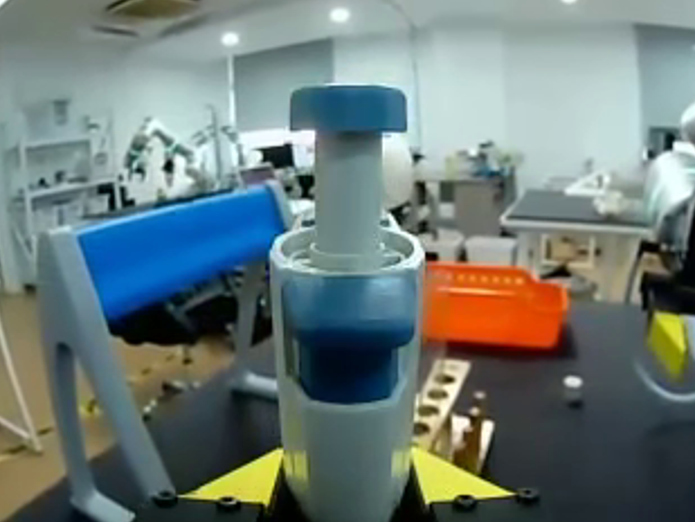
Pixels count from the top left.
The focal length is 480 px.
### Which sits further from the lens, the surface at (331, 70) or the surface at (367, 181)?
surface at (331, 70)

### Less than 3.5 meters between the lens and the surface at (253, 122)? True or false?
false

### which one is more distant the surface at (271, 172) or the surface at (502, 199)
surface at (502, 199)

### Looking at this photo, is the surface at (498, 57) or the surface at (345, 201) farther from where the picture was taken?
surface at (498, 57)

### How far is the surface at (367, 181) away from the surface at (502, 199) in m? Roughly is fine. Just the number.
4.3

